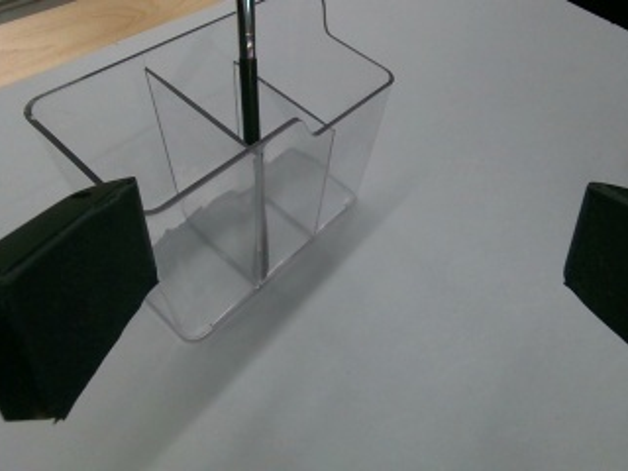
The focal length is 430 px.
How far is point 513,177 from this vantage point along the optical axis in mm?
280

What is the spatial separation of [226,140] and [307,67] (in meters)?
0.094

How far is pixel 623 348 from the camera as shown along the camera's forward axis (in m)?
0.216

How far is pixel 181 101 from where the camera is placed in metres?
0.149

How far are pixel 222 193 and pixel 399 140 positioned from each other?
7.29 inches

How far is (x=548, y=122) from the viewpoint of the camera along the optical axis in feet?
1.039

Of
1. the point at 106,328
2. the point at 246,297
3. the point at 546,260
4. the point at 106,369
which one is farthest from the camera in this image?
the point at 546,260

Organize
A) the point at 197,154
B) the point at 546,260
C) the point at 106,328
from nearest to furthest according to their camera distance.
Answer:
the point at 106,328 → the point at 197,154 → the point at 546,260

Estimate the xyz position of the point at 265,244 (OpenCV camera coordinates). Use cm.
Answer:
(-2.1, 0.4, 18.8)

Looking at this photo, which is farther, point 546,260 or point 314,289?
point 546,260

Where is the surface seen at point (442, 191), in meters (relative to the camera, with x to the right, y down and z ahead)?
(0.082, -0.028, 0.266)

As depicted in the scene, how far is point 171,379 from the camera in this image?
0.190 meters

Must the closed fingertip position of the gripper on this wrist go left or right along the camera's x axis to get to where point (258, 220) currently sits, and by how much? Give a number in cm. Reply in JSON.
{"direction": "left", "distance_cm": 3.2}

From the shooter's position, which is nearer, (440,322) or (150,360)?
(150,360)

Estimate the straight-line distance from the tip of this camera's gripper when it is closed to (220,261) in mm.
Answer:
76

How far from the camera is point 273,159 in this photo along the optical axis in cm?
14.5

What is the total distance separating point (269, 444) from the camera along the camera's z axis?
0.586ft

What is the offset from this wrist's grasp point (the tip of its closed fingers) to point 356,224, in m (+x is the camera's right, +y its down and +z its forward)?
(0.014, -0.002, 0.139)

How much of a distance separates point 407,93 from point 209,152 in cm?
21.0

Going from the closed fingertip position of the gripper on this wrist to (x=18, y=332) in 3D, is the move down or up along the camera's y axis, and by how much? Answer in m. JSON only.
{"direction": "down", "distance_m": 0.017}

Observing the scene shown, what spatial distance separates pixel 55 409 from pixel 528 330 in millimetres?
217

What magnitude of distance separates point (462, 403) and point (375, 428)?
0.043m

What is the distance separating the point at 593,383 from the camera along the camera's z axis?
0.204 m

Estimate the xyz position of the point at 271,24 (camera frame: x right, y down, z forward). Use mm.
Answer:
(-19, -94, 191)

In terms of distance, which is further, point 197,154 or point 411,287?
point 411,287

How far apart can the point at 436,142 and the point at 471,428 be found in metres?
0.184

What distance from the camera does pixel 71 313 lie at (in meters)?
0.067
